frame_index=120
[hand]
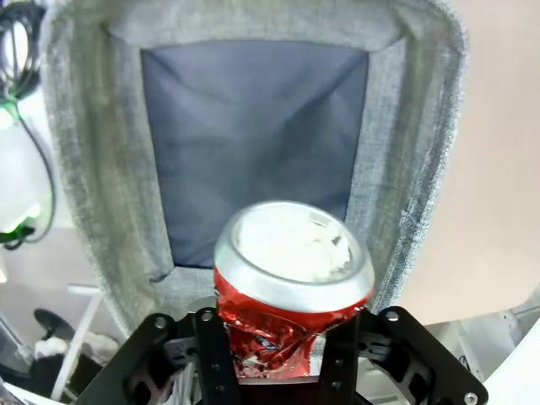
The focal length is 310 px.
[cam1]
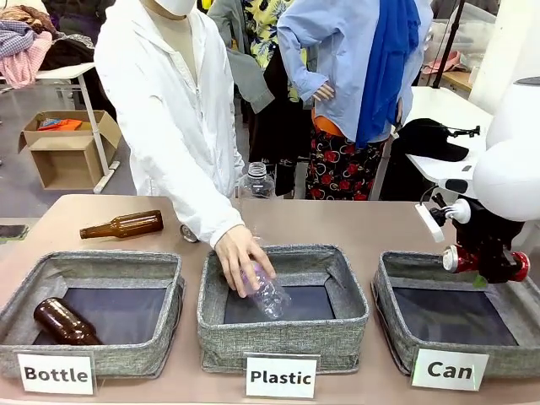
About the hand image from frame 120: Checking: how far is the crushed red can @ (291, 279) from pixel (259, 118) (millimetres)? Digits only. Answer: 152
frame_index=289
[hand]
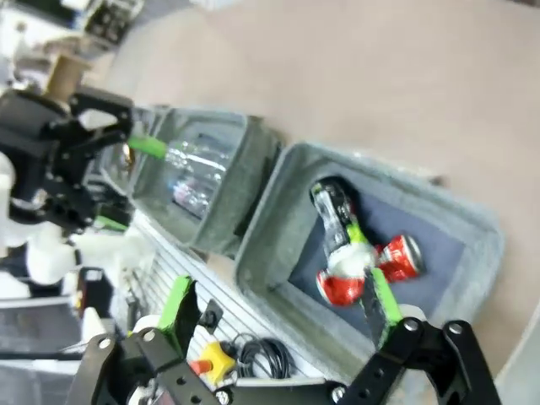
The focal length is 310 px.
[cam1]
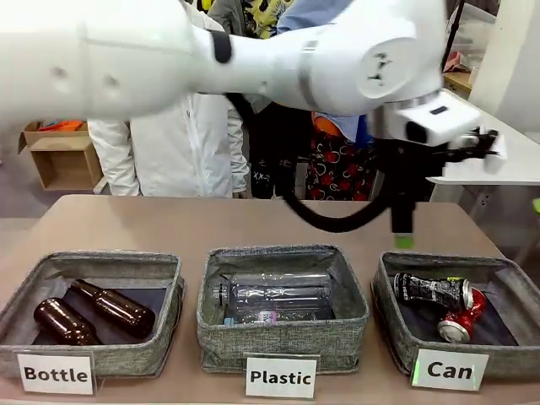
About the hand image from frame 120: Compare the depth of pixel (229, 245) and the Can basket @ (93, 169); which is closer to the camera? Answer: pixel (229, 245)
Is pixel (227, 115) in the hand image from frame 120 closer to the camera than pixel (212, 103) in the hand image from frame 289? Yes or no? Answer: Yes
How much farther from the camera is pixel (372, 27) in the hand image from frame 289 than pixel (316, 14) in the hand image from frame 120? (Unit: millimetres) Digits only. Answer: 251
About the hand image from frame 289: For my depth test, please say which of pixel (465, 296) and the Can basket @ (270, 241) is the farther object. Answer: Can basket @ (270, 241)
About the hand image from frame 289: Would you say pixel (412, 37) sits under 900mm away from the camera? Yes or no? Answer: Yes
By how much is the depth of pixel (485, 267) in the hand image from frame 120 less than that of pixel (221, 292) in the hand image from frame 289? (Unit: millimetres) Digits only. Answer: 430
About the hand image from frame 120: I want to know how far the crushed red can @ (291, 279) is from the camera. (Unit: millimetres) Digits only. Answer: 94
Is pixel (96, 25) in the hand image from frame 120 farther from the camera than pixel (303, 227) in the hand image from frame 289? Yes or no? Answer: No
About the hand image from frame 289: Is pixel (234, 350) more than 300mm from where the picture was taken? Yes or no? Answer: Yes
